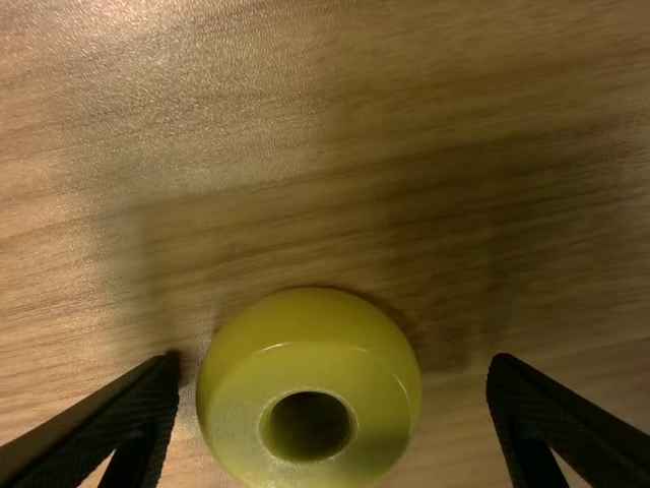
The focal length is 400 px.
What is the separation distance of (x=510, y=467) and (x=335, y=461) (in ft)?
0.114

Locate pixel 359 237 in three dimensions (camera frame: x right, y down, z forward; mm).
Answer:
(7, -1, 86)

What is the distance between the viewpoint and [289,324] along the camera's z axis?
0.246 ft

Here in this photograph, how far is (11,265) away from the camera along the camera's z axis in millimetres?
85

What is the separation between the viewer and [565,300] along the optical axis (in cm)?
9.5

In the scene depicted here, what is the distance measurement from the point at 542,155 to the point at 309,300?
57 mm

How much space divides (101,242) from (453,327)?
82mm

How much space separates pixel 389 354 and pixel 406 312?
19mm

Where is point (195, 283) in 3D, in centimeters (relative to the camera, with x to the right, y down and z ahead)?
(-3.0, 0.9, 8.8)

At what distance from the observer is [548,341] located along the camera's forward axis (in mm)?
99

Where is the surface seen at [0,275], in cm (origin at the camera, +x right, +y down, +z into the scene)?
(-7.1, 0.7, 8.6)

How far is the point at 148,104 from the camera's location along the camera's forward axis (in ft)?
0.245

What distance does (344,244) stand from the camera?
0.087 m

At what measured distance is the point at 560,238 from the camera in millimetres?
89

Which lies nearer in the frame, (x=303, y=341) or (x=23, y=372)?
(x=303, y=341)

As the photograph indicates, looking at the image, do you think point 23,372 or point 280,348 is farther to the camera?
point 23,372

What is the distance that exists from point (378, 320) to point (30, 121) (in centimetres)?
7.8

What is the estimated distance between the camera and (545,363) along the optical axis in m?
0.101

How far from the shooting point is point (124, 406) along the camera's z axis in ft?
0.219

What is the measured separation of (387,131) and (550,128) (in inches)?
1.32
